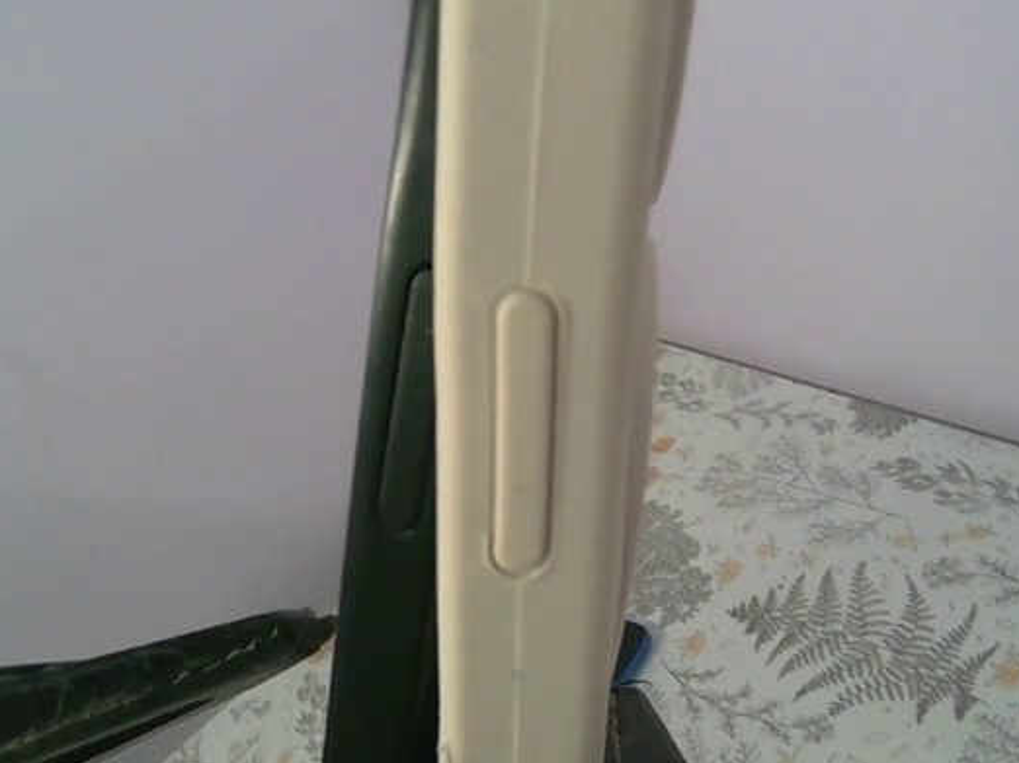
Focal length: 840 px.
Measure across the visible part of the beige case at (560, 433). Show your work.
Real size: about 1.5 cm
Endpoints: (437, 428), (647, 437)
Apparent size = sqrt((647 - 437)^2 + (437 - 428)^2) = 210 px
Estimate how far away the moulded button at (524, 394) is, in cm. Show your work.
Real size: about 1.9 cm
Endpoints: (523, 570), (526, 291)
Apparent size = sqrt((526 - 523)^2 + (570 - 291)^2) = 279 px
Depth = focal length * real size / apparent size = 840 * 1.9 / 279 = 5.7 cm
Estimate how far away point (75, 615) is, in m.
0.71
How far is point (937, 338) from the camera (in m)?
0.53
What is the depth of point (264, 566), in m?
0.77
